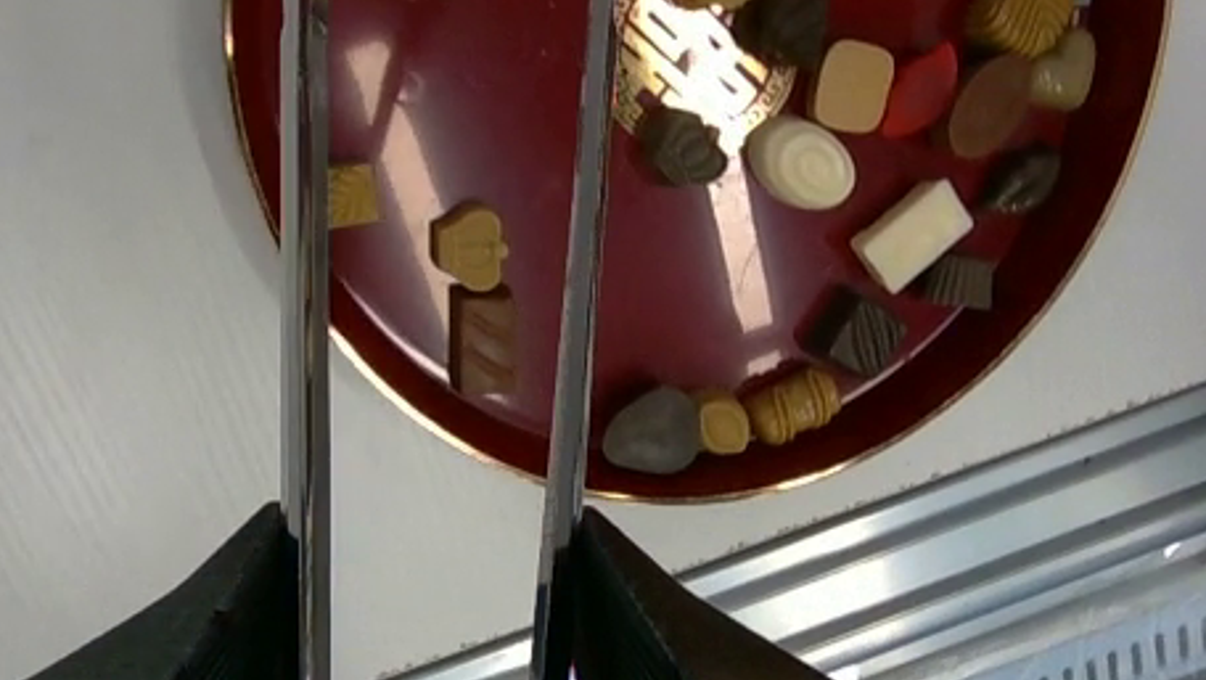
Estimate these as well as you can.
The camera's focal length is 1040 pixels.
<question>Longest side of the cream-white bar seen at (929, 220) — how long?
[1] 0.8 inches [2] 1.5 inches</question>
<answer>2</answer>
<question>Any idea how wide the cream-white bar seen at (929, 220) is?
[1] 1.6 inches [2] 0.9 inches</question>
<answer>2</answer>
<question>Compute the depth of the plate seen at (458, 75) in camera coordinates.
[1] 12.9 inches [2] 8.0 inches [3] 5.0 inches [4] 3.1 inches</question>
<answer>1</answer>
<question>distance from the cream-white bar seen at (929, 220) to the plate seen at (458, 75)?
[1] 9.5 inches [2] 4.5 inches [3] 6.5 inches [4] 3.1 inches</question>
<answer>3</answer>
<question>From where this photo was taken, how far away is the cream-white bar seen at (929, 220)?
[1] 7.6 inches [2] 13.7 inches [3] 4.2 inches</question>
<answer>2</answer>
